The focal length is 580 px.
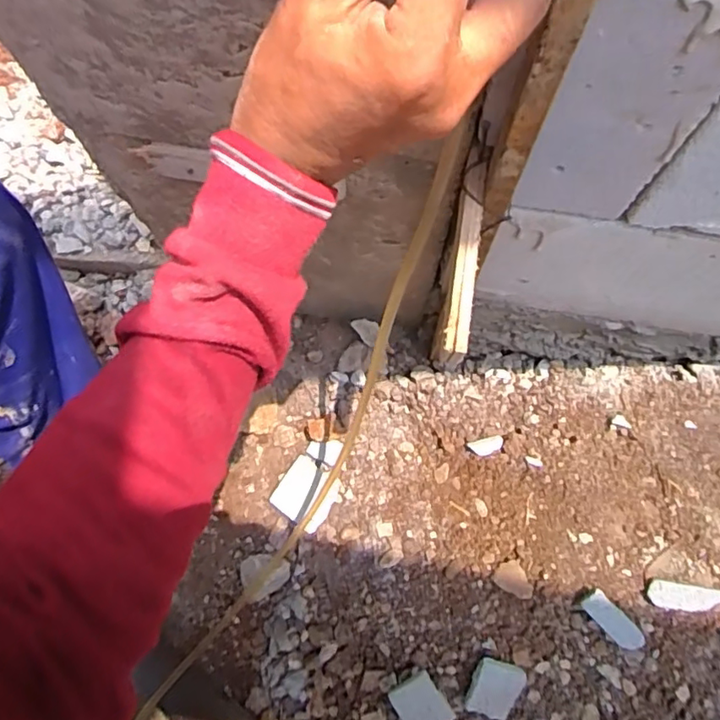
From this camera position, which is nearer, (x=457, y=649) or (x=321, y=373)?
(x=457, y=649)

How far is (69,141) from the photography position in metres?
0.881

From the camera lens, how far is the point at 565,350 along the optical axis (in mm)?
715

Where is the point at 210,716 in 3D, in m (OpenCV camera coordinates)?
(-0.174, 0.414, 0.677)

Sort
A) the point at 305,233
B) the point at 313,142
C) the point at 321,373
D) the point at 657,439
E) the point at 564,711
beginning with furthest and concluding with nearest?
the point at 321,373, the point at 657,439, the point at 564,711, the point at 305,233, the point at 313,142

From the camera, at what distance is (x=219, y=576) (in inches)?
29.15

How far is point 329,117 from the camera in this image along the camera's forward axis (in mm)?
219

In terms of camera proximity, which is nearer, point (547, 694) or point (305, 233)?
point (305, 233)

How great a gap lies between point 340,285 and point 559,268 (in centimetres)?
25.2

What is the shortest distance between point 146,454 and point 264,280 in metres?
0.094

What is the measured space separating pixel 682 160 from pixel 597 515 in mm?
422

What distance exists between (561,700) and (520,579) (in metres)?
0.131

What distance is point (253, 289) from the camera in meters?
0.247

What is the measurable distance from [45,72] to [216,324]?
0.271m

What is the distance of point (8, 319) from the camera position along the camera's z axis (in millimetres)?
450

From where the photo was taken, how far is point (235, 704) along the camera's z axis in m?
0.680

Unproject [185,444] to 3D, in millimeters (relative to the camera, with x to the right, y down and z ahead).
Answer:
(-79, 38, 265)

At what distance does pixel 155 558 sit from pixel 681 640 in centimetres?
57.5

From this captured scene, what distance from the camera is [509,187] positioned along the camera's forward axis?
366 mm

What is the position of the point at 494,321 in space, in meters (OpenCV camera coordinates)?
(0.159, -0.045, 0.686)

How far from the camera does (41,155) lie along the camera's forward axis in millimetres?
884

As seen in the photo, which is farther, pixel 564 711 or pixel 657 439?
pixel 657 439

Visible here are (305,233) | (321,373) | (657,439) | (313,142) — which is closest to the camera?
(313,142)
